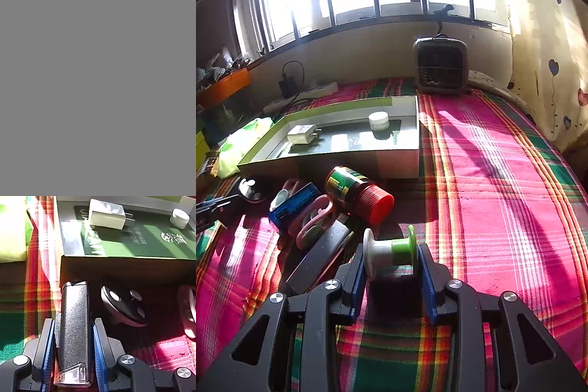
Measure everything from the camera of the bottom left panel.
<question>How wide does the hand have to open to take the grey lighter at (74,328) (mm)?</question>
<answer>about 18 millimeters</answer>
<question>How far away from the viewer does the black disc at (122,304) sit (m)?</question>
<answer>about 0.120 meters</answer>
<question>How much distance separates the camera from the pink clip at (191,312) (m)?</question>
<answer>about 0.129 meters</answer>
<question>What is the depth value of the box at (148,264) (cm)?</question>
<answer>about 13.6 centimeters</answer>
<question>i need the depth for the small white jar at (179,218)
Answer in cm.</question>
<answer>about 22.7 centimeters</answer>
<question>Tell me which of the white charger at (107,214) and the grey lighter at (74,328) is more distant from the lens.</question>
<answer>the white charger</answer>
